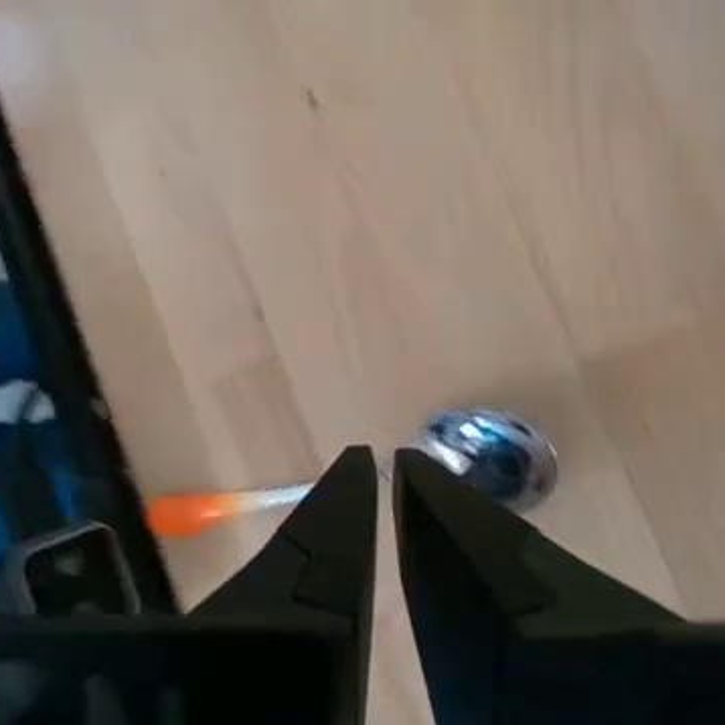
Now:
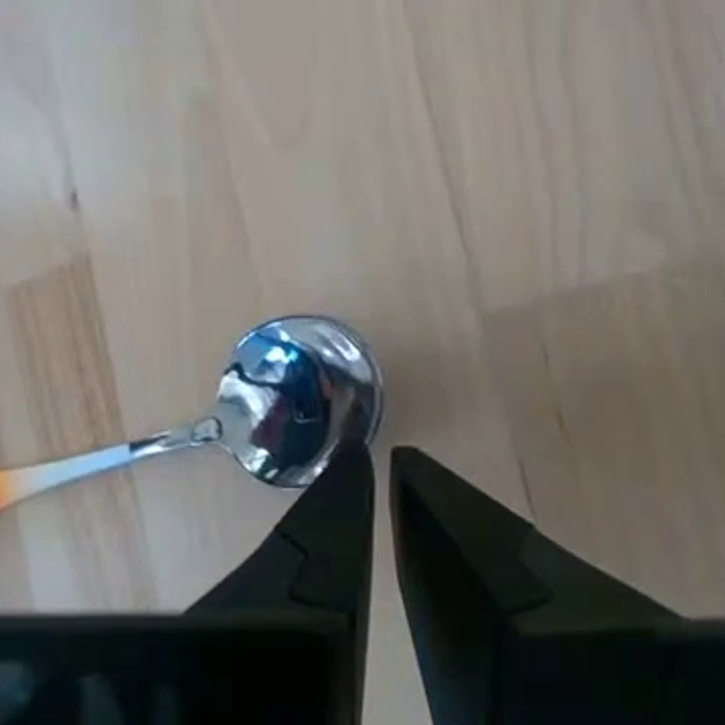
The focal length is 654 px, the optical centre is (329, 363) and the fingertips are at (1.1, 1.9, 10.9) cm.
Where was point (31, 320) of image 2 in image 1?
[238, 404]
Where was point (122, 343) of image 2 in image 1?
[315, 413]
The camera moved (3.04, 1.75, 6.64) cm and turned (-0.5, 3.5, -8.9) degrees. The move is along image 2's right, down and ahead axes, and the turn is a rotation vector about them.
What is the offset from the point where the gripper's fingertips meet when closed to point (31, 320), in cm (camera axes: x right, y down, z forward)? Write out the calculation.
Same point in image 1: (238, 404)
Lens distortion: small
Without the rotation = (238, 404) rotated by (0.5, -3.5, 8.9) degrees = (192, 381)
Disparity in x = 192 − 31 = 161 px
Pixels from centre = 192 − 329 = -137 px
Depth = (focal length × move right − pixels from centre × move ahead) / disparity = (654 × 3.04 − (-137) × 6.64) / 161 = (1988.16 − (-909.68)) / 161 = 2897.84 / 161 = 18.0 cm
Right of the camera = (x − centre x) × depth / focal length = (31 − 329) × 18.0 / 654 = -8.2 cm
Down from the camera = (y − centre y) × depth / focal length = (320 − 363) × 18.0 / 654 = -1.2 cm
From the fingertips = (right, down, depth) − fingertips = (-8.2, -1.2, 18.0) − (1.1, 1.9, 10.9) = (-9.3, -3.1, 7.1) cm
Between the fingers? no
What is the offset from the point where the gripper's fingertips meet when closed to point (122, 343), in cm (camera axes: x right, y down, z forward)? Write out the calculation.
Same point in image 1: (315, 413)
Lens distortion: small
Without the rotation = (315, 413) rotated by (0.5, -3.5, 8.9) degrees = (268, 402)
Disparity in x = 268 − 122 = 146 px
Pixels from centre = 268 − 329 = -61 px
Depth = (focal length × move right − pixels from centre × move ahead) / disparity = (654 × 3.04 − (-61) × 6.64) / 146 = (1988.16 − (-405.04)) / 146 = 2393.2 / 146 = 16.4 cm
Right of the camera = (x − centre x) × depth / focal length = (122 − 329) × 16.4 / 654 = -5.2 cm
Down from the camera = (y − centre y) × depth / focal length = (343 − 363) × 16.4 / 654 = -0.5 cm
From the fingertips = (right, down, depth) − fingertips = (-5.2, -0.5, 16.4) − (1.1, 1.9, 10.9) = (-6.3, -2.4, 5.5) cm
Between the fingers? no
